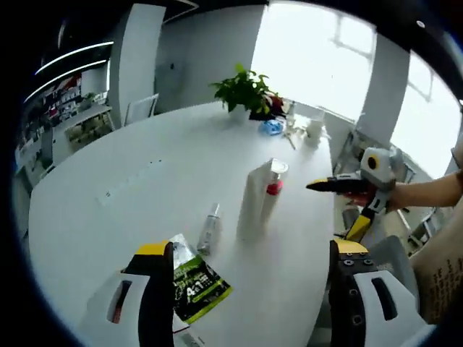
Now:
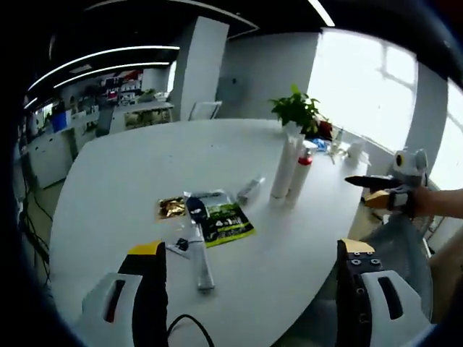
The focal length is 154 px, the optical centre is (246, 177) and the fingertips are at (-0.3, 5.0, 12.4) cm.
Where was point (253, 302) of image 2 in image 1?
out of view
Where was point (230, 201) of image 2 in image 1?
[191, 253]
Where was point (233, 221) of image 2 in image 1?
[204, 283]
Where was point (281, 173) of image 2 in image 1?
[246, 208]
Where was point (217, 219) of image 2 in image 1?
[186, 287]
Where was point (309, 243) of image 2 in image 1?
[294, 280]
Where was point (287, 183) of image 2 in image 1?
[255, 220]
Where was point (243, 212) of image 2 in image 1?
[210, 267]
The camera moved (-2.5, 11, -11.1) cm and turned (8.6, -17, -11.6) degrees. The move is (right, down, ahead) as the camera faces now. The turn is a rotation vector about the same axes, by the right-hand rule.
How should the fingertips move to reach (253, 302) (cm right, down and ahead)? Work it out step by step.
Match in image 1: out of view, so can't triangulate
Estimated depth ≈ 17.1 cm
Right of the camera ≈ 1.0 cm
Down from the camera ≈ 18.5 cm
From the fingertips = (right, down, depth) - fingertips = (1.0, 18.5, 17.1) - (-0.3, 5.0, 12.4) = (1.3, 13.5, 4.7) cm
If I closed now, would that point be between the fingertips? no
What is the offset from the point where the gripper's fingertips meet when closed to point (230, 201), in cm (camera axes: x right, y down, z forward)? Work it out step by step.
Match in image 1: (191, 253)
Lens distortion: too large to triangulate
Estimated depth ≈ 36.6 cm
Right of the camera = (x - centre x) × depth / focal length = (230 - 246) × 36.6 / 154 = -3.8 cm
Down from the camera = (y - centre y) × depth / focal length = (201 - 177) × 36.6 / 154 = 5.7 cm
From the fingertips = (right, down, depth) - fingertips = (-3.8, 5.7, 36.6) - (-0.3, 5.0, 12.4) = (-3.5, 0.7, 24.2) cm
If I closed now, would that point be between the fingertips? no
